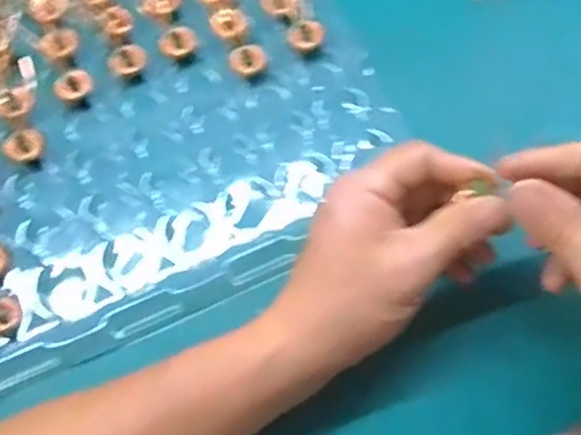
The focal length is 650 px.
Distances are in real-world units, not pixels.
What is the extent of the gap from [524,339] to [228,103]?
224mm

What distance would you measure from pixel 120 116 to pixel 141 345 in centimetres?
14.3

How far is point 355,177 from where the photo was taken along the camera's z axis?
0.322 meters

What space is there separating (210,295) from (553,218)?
0.190m

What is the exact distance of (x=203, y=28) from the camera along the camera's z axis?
423 mm

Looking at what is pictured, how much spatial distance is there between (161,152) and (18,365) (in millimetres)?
142

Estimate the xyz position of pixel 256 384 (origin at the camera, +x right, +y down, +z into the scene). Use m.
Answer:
(-0.015, 0.076, 0.313)

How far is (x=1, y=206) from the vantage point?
39.8 cm

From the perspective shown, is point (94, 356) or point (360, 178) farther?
point (94, 356)

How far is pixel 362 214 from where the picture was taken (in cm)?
31.5

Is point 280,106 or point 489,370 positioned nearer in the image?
point 489,370

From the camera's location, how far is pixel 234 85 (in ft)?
1.358

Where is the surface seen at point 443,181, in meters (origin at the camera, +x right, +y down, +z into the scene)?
(0.079, -0.019, 0.330)

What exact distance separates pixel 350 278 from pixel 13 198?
217 mm

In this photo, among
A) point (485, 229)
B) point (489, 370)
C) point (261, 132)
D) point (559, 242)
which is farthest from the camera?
point (261, 132)

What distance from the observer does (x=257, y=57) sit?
41.1cm

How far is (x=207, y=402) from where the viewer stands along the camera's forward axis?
310 millimetres

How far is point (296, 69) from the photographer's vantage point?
417mm

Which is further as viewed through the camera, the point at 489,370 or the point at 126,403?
the point at 489,370

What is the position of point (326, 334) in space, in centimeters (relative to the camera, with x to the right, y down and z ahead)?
(1.7, 5.4, 31.2)

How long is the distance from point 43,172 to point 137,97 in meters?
0.073

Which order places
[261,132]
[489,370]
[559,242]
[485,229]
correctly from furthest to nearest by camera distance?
[261,132] > [489,370] > [485,229] > [559,242]

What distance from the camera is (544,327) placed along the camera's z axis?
0.355 m
